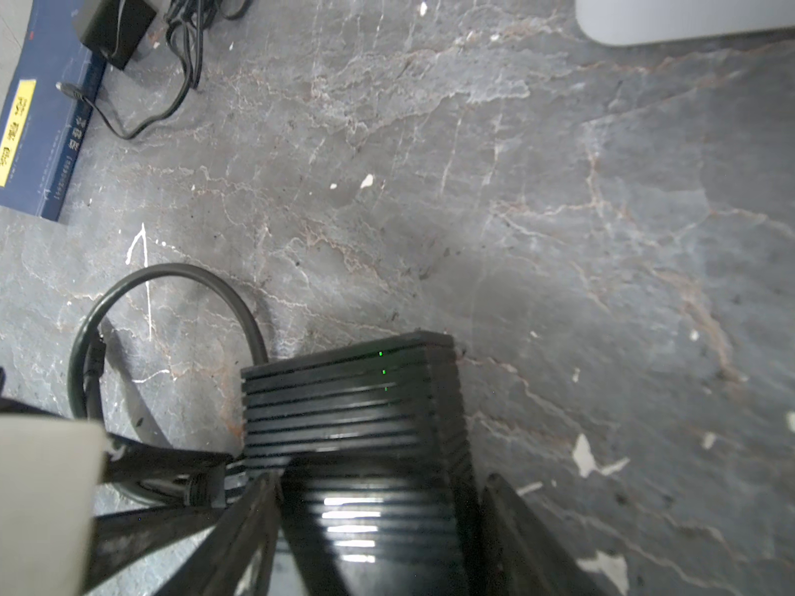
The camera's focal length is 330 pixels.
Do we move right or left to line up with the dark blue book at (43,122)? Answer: Left for the dark blue book at (43,122).
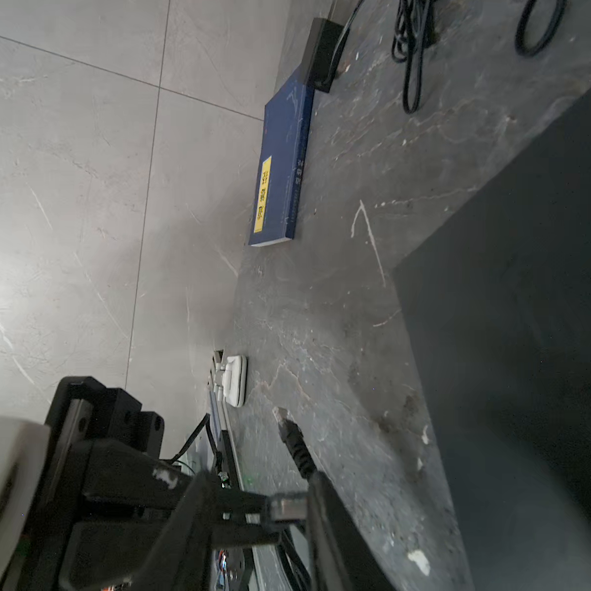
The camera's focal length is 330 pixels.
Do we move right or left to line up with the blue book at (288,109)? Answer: Right for the blue book at (288,109).
